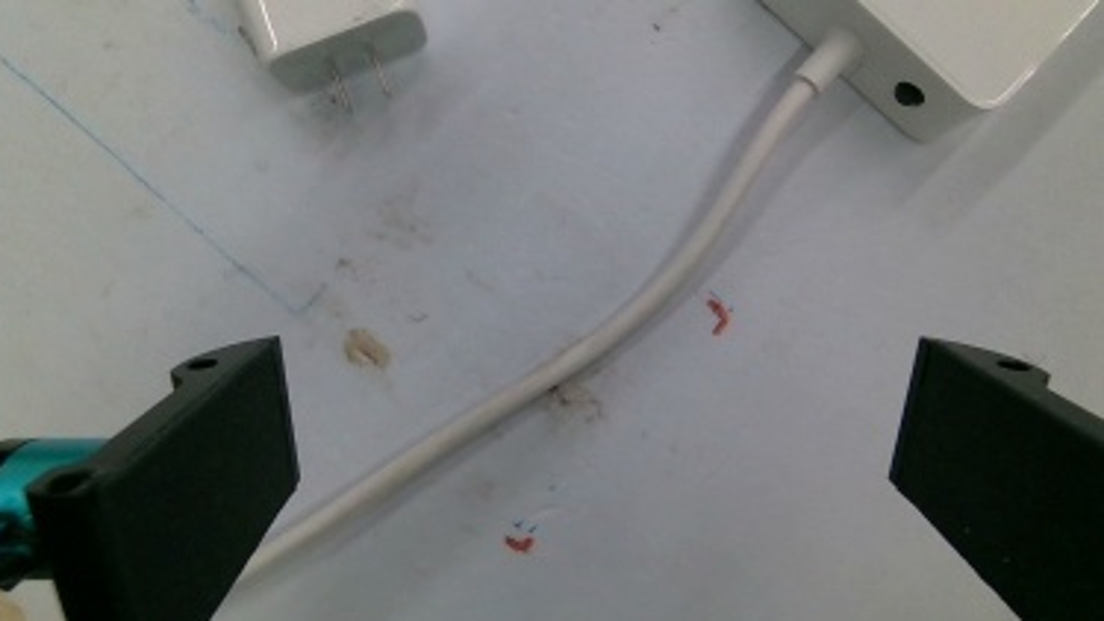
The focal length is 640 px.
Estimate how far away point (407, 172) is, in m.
0.203
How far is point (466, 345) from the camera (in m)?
0.205
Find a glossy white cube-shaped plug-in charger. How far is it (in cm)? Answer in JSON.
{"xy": [322, 39], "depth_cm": 17.7}
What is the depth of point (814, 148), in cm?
20.2
